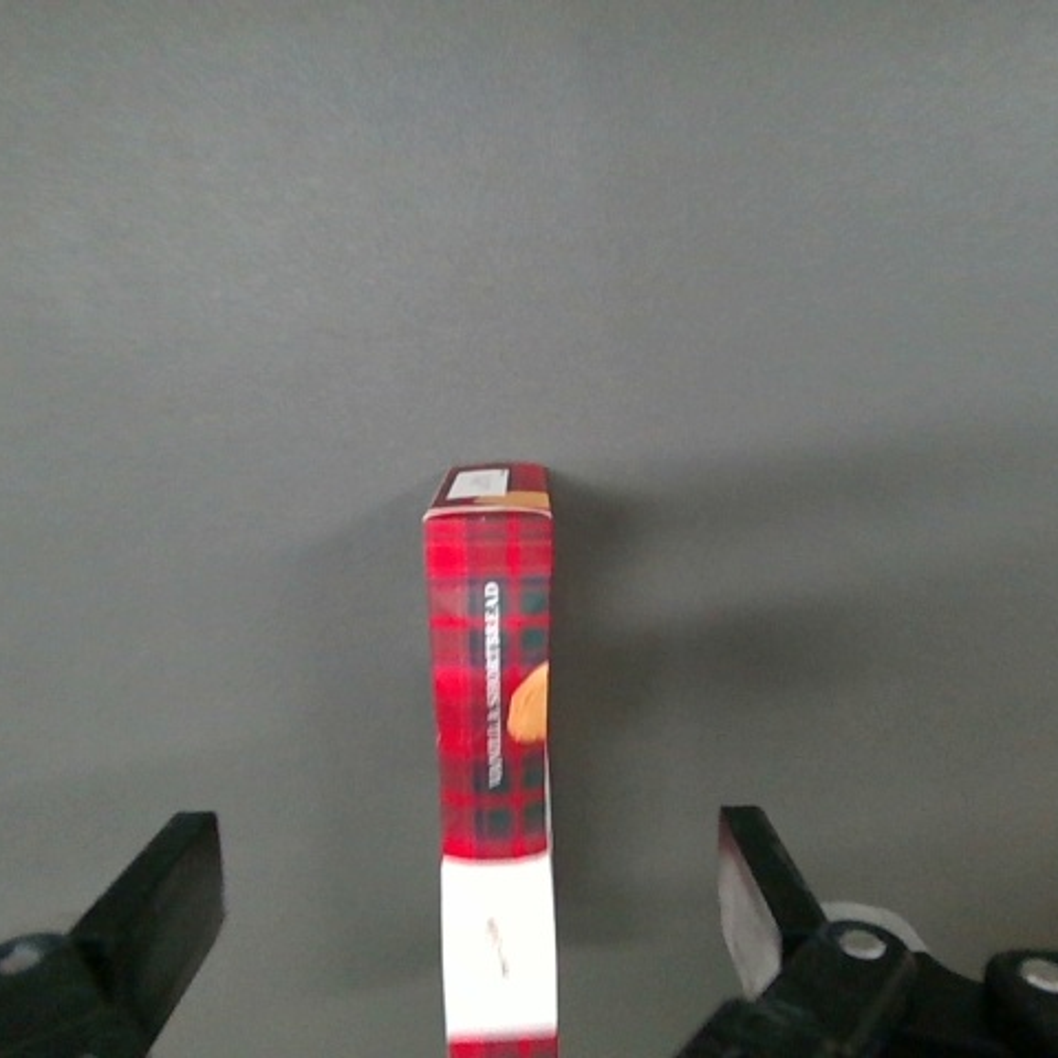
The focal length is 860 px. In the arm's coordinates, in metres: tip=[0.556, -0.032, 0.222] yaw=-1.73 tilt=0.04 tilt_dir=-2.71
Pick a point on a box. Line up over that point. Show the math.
Box: pixel (488, 527)
Going straight down, the gripper lands at: (477, 640)
Gap right in the image ≈ 0.003 m
Gap up in the image ≈ 0.035 m
Image right, in the arm's axes = (cos(yaw), sin(yaw)) = (cos(-1.73), sin(-1.73)) = (-0.159, -0.987)
Image up, in the arm's axes = (-sin(yaw), cos(yaw)) = (0.987, -0.159)
Move = gap right * image right + gap up * image up = 0.003 * (-0.159, -0.987) + 0.035 * (0.987, -0.159) = (0.034, -0.009) m
Goal = tip + move = (0.556, -0.032) + (0.034, -0.009) = (0.590, -0.041) m
Length of the move = sqrt(0.034^2 + (-0.009)^2) = 0.035 m
Lined up already (within 0.02 m)? 0.035 >= 0.02, so no
